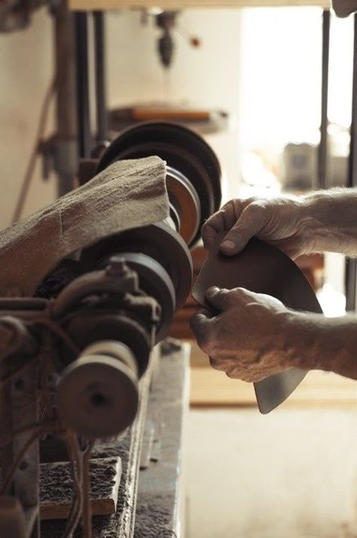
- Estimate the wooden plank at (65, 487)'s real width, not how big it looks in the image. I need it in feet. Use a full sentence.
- The width across the wooden plank at (65, 487) works out to 0.3 ft.
